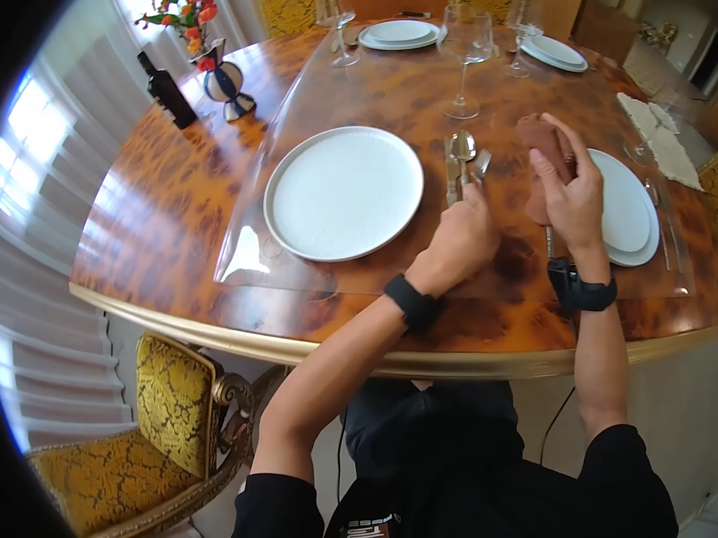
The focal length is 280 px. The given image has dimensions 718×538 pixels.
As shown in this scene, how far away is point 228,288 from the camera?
0.404 metres

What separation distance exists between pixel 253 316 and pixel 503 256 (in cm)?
35.9

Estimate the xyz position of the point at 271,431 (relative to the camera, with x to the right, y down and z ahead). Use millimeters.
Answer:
(-96, 165, 239)

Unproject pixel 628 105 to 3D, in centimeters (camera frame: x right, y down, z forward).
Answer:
(72.4, -47.5, 37.6)

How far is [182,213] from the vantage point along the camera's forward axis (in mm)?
489

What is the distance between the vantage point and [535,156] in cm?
22.2

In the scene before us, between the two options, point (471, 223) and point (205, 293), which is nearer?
point (471, 223)

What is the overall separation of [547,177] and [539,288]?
0.163 m

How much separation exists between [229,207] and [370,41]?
0.573m

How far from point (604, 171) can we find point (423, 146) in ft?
1.065

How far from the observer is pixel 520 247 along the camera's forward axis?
326 millimetres

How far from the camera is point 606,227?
278 millimetres

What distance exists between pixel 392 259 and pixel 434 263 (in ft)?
0.380

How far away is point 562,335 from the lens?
282 mm

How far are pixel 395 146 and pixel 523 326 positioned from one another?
314 millimetres

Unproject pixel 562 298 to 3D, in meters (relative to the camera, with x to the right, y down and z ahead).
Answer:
(0.245, 0.038, 0.269)

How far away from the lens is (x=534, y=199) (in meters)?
0.247

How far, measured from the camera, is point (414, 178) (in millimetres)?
359

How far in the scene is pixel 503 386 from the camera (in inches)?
19.07
